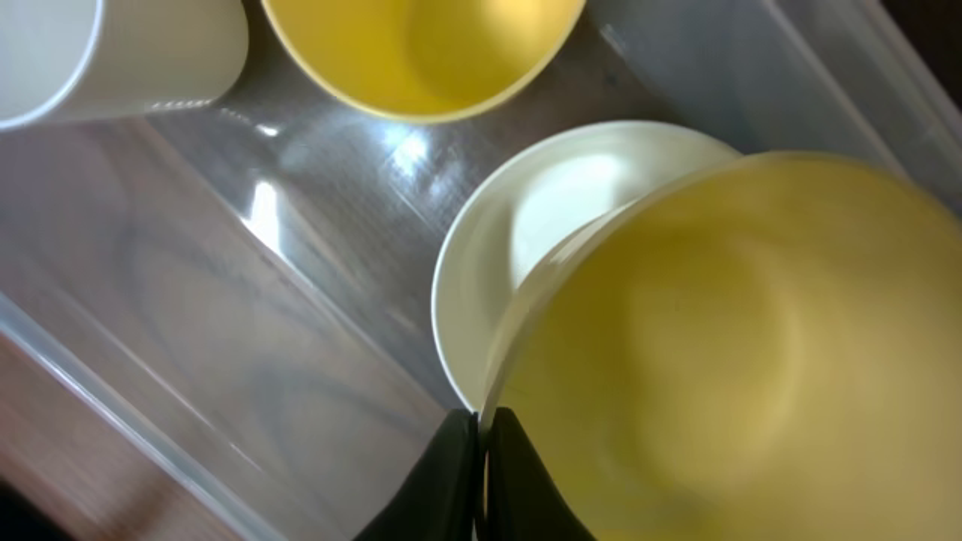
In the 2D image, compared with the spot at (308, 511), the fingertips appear higher.
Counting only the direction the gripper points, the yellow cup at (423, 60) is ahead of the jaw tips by 0.132 m.
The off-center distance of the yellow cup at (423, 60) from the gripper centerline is 0.021 m left.
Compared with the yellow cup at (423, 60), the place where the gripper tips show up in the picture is lower.
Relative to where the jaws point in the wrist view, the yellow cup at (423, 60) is 0.066 m up.
